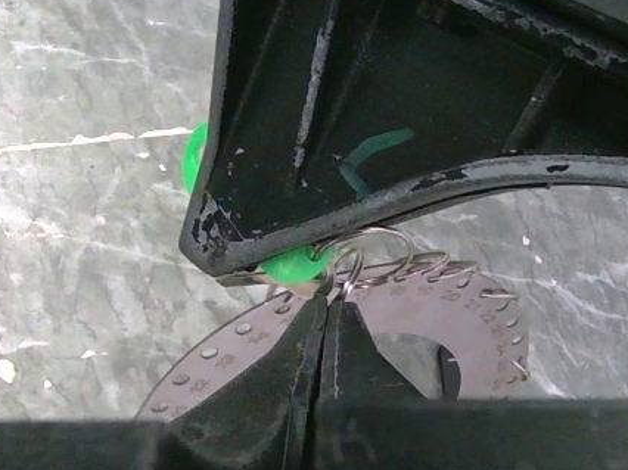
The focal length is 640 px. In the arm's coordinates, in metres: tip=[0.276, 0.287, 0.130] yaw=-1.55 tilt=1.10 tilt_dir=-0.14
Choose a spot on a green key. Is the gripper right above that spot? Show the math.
Green key: pixel (295, 267)
Where the gripper would land: (258, 339)
Error right in the picture ≈ -0.011 m (measured parallel to the ground, though from here the point appears right of the landing spot)
Error up in the picture ≈ 0.009 m
Picture right, in the arm's axes = (cos(yaw), sin(yaw)) = (cos(-1.55), sin(-1.55)) = (0.021, -1.000)
Picture up, in the arm's axes = (-sin(yaw), cos(yaw)) = (1.000, 0.021)
Move = error right · picture right + error up · picture up = -0.011 · (0.021, -1.000) + 0.009 · (1.000, 0.021) = (0.009, 0.011) m
New position = tip + move = (0.276, 0.287) + (0.009, 0.011) = (0.285, 0.298) m
Distance to move = √(0.009² + 0.011²) = 0.014 m
Lined up (within 0.02 m)? 0.014 < 0.02, so yes
